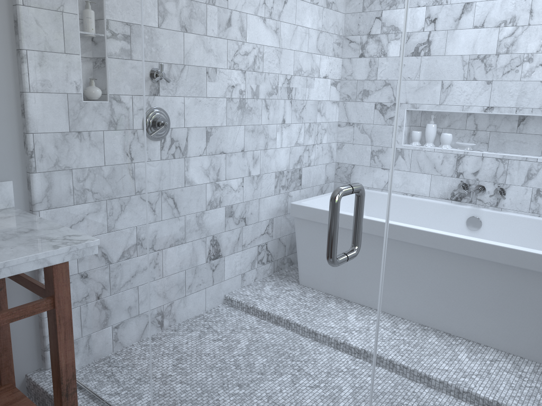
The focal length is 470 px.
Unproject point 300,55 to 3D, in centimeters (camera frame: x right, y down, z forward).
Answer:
(31, -156, 497)

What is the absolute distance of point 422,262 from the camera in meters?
3.85

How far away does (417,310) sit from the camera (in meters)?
3.74

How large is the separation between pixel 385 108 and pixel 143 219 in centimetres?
280

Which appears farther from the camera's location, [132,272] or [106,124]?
[106,124]

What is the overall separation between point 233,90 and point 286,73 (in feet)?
2.17

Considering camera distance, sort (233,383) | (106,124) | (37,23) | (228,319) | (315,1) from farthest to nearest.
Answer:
(315,1) > (37,23) > (106,124) > (228,319) > (233,383)

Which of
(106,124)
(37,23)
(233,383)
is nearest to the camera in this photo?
(233,383)

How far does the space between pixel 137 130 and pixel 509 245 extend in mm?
3256

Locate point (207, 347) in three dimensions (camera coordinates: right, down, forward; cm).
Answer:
(-46, 105, 342)

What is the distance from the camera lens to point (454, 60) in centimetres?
487

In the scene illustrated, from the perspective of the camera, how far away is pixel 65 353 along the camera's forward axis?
1549mm

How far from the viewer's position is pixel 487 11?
482cm

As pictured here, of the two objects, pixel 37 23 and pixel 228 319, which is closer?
pixel 228 319

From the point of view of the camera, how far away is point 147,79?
168 inches

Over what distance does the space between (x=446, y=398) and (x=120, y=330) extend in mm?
2455

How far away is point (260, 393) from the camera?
2.97 metres

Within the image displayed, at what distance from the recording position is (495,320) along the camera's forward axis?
3613 millimetres

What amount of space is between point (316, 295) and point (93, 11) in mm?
3310

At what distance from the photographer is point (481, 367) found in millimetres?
3364

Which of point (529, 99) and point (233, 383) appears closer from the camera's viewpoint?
point (233, 383)

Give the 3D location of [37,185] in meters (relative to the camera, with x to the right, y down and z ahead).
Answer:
(-0.97, -0.07, 1.95)

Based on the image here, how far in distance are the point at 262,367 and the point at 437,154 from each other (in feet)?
9.32
